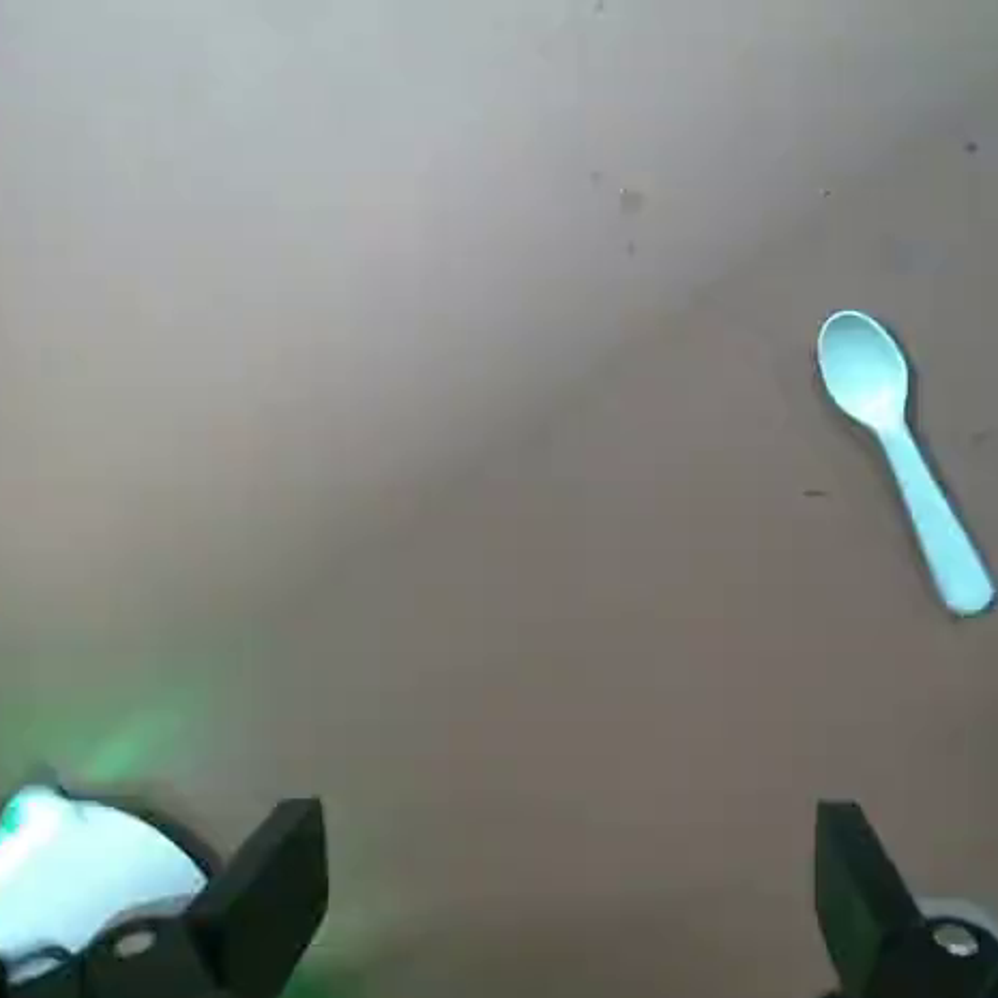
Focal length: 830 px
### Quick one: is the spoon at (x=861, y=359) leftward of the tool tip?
No

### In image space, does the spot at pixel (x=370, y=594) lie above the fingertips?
Yes

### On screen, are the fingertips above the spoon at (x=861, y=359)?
No

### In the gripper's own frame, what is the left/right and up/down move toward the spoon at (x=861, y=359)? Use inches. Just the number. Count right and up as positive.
[4.3, 3.9]

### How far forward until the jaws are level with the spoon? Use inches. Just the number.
8.4

